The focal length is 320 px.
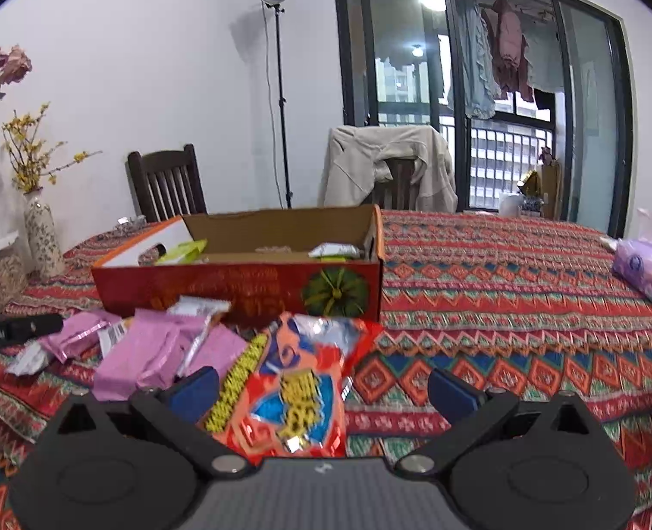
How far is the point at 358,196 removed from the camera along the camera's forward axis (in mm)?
1250

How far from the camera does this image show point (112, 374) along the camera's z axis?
18.4cm

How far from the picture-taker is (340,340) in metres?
0.22

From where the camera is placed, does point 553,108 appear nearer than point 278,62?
No

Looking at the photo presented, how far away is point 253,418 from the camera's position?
16.1 centimetres

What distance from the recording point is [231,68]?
5.119ft

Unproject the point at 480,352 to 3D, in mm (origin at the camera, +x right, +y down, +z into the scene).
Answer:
(133, 72, 245)

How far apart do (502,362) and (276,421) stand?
0.19 m

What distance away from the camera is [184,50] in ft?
3.62

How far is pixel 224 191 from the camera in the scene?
5.208 ft

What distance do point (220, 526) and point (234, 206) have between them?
1.78 m

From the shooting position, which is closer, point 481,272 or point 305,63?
point 481,272

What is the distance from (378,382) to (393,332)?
69 mm

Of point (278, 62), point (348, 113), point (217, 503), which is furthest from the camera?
point (348, 113)

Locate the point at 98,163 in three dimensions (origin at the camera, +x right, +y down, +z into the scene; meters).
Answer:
(-0.679, -0.325, 0.754)

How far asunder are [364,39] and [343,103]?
50.3 centimetres

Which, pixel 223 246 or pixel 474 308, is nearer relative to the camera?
pixel 474 308

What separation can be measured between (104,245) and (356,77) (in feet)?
6.00

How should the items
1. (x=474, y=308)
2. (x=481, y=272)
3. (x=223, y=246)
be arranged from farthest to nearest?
(x=223, y=246) → (x=481, y=272) → (x=474, y=308)

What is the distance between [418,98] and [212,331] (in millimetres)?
2138

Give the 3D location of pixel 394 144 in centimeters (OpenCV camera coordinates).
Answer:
(26.4, -47.3, 117.6)

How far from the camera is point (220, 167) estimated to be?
5.037 ft

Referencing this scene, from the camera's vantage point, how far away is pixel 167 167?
106.9 centimetres
